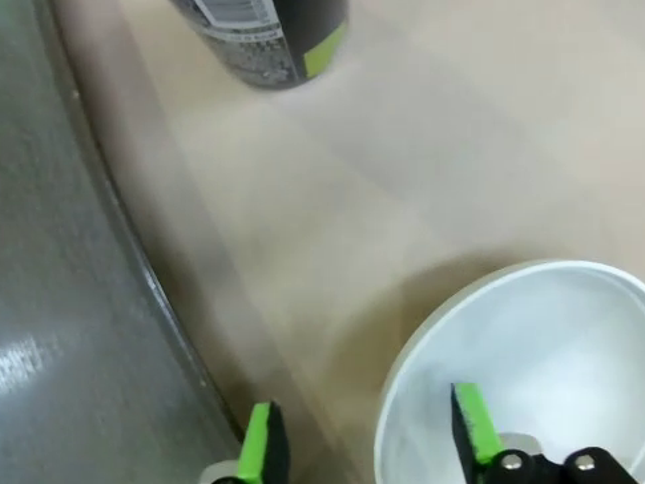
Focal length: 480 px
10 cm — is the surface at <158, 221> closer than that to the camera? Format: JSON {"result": false}
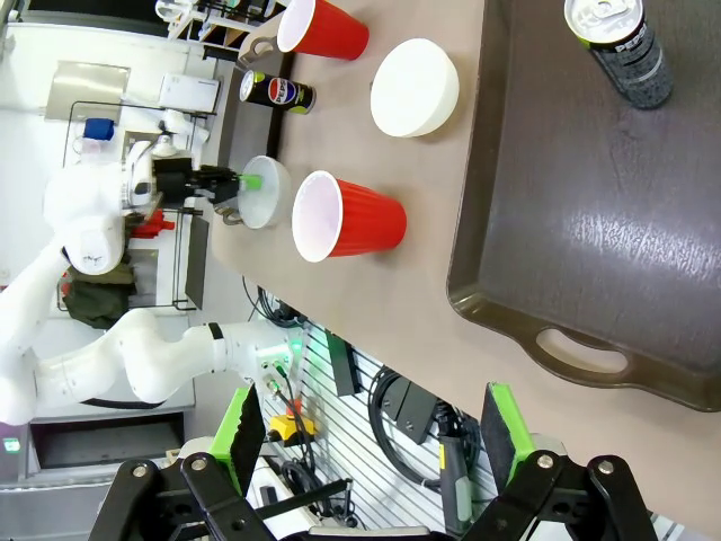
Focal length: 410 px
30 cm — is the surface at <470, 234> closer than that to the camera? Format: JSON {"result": false}
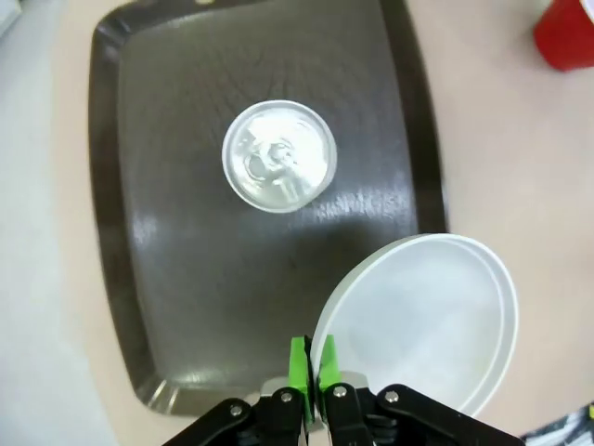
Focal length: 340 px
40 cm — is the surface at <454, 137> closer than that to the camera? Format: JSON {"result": true}
